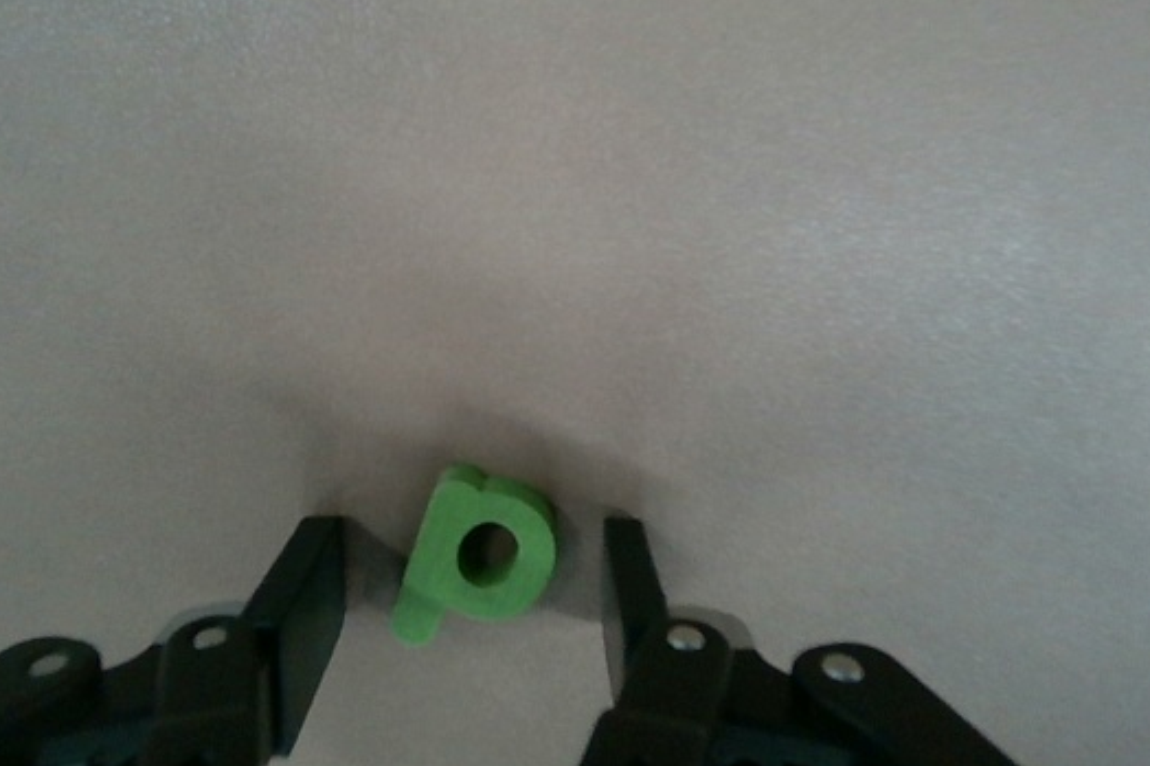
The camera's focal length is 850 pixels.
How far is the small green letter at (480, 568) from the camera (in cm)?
14.6
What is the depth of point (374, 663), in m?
0.158
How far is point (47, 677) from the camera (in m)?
0.104
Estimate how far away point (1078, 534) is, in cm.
15.2
